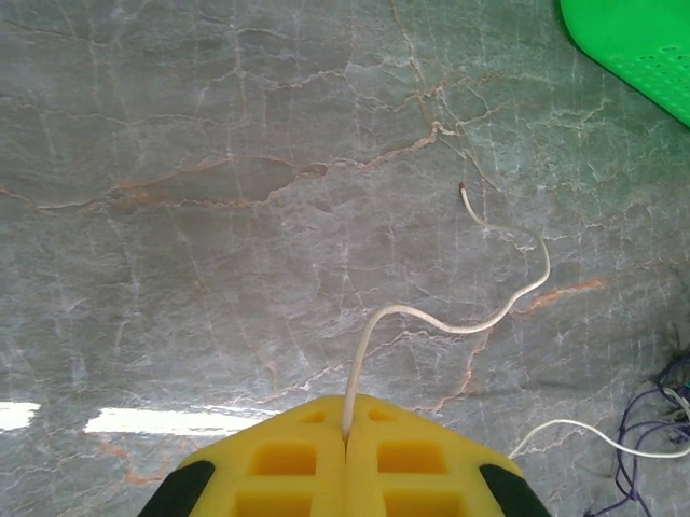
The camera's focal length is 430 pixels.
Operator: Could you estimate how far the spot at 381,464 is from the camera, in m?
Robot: 0.072 metres from the camera.
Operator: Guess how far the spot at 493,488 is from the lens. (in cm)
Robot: I'd say 5.7 centimetres.
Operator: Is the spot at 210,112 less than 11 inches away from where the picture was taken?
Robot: yes
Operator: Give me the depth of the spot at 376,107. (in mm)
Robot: Depth: 171 millimetres.
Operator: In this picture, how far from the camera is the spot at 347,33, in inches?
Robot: The spot at 347,33 sits about 6.4 inches away.
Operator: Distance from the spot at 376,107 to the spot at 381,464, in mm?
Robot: Roughly 139 millimetres.
